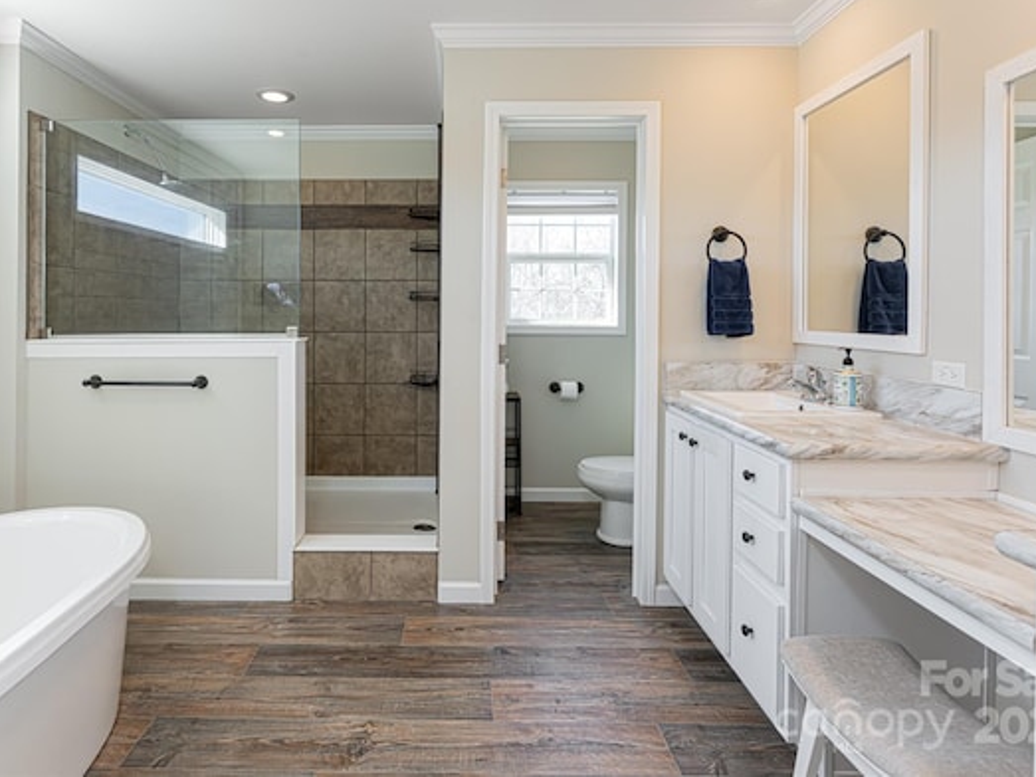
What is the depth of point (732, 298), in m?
2.543
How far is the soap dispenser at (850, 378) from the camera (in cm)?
213.7
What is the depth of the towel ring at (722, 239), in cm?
259.2
